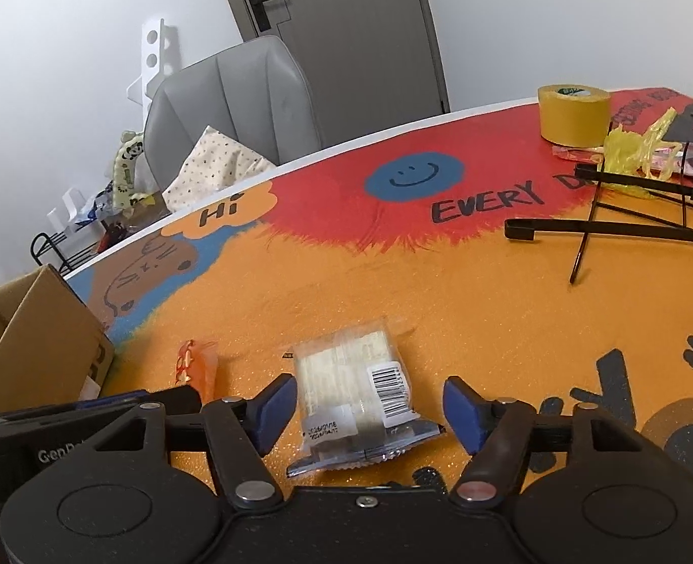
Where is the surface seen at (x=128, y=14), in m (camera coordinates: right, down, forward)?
(-1.041, -1.251, 1.211)

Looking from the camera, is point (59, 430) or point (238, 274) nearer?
point (59, 430)

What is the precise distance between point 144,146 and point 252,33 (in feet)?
3.224

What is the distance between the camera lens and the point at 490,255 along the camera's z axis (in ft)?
0.783

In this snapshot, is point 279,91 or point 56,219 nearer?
point 279,91

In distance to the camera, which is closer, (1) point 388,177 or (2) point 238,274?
(2) point 238,274

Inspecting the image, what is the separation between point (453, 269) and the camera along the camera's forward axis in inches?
9.45

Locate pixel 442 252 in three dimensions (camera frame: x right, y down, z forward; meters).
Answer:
(0.066, -0.021, 0.255)

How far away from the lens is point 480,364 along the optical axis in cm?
18.4

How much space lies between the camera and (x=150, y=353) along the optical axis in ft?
0.884

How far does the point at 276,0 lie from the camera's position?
1.345m

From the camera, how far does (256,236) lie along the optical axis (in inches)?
13.54

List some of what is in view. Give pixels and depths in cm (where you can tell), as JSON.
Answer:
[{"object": "black wire rack", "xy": [659, 221]}, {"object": "yellow tape roll", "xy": [572, 114], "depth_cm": 28.9}]

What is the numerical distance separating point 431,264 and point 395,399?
0.128 metres

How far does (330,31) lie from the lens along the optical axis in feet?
4.872

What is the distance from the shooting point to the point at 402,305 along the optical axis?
23.0cm

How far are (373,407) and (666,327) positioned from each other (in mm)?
173

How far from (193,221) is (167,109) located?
0.649m
